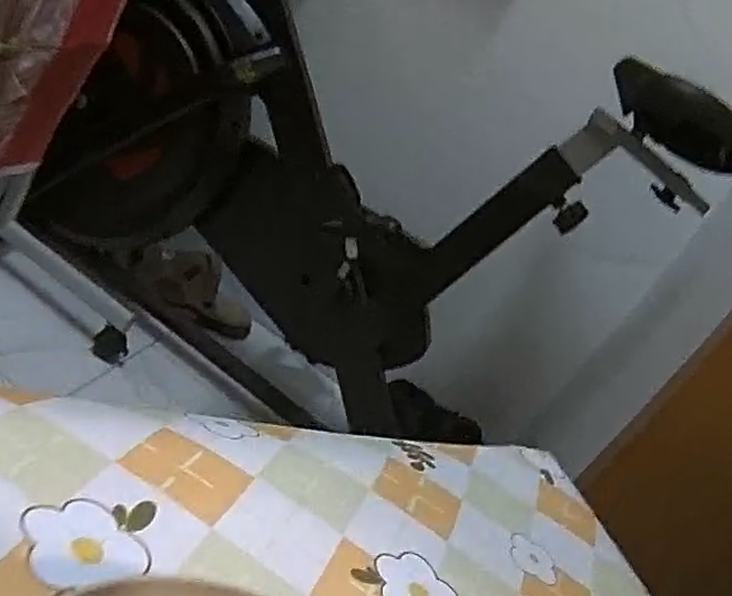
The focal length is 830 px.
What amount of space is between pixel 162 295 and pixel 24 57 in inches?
20.82

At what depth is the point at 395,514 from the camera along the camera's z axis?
45.8cm

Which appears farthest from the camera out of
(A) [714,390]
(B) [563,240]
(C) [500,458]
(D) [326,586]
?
(B) [563,240]

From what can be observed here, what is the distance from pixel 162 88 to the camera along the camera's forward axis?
1202 millimetres

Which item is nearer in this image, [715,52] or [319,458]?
[319,458]

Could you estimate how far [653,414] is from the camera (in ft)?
2.788

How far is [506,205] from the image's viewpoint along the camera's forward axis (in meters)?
1.130

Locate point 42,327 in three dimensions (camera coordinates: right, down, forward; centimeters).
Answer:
(-49.2, 3.4, 120.8)

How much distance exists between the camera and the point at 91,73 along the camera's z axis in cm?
122.8

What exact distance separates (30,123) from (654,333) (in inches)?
40.91

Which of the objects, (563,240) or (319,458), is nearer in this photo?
(319,458)

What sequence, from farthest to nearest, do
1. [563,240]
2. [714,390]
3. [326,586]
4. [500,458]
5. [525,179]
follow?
[563,240] > [525,179] > [714,390] > [500,458] > [326,586]

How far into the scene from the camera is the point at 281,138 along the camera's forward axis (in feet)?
3.956

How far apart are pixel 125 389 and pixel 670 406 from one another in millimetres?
772

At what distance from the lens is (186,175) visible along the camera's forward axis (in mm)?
1248

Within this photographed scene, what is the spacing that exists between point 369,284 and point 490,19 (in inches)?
20.36

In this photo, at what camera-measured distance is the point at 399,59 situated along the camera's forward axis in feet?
4.598

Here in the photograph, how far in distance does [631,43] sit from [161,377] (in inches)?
37.05

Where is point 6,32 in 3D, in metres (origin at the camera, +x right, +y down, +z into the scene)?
(-0.424, -0.347, 0.925)

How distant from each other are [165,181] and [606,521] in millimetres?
809

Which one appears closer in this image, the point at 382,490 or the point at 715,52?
the point at 382,490

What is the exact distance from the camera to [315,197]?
1.205 metres

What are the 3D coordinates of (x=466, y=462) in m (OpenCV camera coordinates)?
(0.071, 0.112, 0.569)
